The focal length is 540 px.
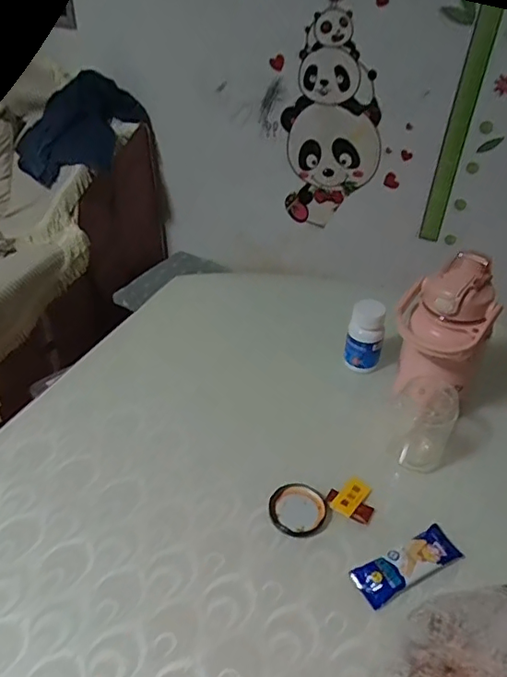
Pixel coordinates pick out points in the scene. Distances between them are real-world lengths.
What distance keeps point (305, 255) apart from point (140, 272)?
581 millimetres

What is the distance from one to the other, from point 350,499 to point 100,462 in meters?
0.312

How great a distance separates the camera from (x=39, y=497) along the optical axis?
63.9cm

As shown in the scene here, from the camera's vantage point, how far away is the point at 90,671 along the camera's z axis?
0.502 metres

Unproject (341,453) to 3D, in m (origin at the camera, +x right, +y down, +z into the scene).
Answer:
(0.117, 0.152, 0.720)

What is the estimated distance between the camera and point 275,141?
5.226 ft

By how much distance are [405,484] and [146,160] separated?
1445 mm

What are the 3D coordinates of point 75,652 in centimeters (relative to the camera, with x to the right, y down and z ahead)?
(-16.8, 29.6, 51.4)

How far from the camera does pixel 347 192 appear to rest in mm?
1580

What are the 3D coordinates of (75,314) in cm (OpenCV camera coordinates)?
(-54.2, -7.1, 165.3)

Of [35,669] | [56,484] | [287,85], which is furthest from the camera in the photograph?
[287,85]

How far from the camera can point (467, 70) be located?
1446 mm

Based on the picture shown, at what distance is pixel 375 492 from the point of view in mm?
707

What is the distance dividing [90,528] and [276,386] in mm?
291

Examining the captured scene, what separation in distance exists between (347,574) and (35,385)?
1223mm

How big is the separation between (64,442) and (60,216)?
3.350 ft

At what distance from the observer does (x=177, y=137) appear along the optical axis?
5.703ft

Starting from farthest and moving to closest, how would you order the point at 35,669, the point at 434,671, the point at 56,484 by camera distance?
the point at 56,484 > the point at 35,669 > the point at 434,671

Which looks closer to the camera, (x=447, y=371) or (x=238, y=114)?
(x=447, y=371)

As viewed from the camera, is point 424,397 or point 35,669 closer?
point 35,669

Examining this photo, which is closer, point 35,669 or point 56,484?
point 35,669

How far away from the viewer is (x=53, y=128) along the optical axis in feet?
5.134

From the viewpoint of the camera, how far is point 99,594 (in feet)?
1.818
